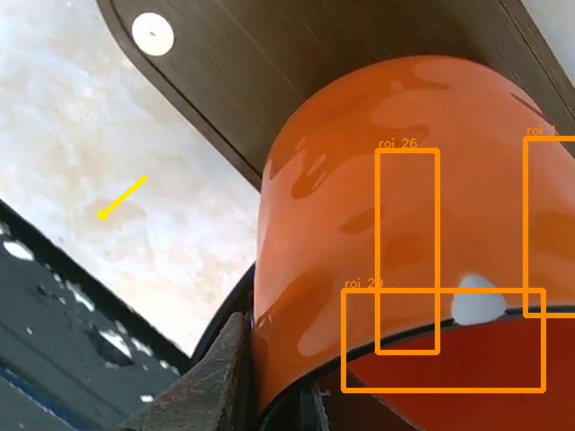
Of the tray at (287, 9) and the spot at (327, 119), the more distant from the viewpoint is the tray at (287, 9).
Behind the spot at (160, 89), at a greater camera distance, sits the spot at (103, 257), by 5.9 cm.
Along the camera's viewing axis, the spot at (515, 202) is 9.8 cm out.
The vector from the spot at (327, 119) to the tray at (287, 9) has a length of 5.8 cm.
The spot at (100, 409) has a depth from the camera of 27.7 cm.
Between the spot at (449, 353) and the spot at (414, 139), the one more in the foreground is the spot at (414, 139).
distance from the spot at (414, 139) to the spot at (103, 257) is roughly 16.9 cm
